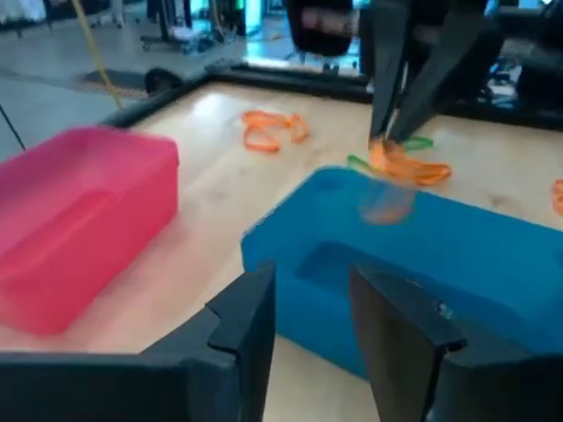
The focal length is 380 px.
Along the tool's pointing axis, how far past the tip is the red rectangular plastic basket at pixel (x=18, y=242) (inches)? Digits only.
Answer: 8.1
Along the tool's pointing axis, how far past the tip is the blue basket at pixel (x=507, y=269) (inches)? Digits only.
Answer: 5.4
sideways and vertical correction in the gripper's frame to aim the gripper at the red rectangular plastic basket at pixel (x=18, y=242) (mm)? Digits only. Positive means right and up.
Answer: (-239, -80)
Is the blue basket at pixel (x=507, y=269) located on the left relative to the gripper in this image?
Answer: no
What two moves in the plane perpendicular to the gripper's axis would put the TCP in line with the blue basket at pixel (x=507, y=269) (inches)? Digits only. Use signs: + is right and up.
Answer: (5.8, -2.7)
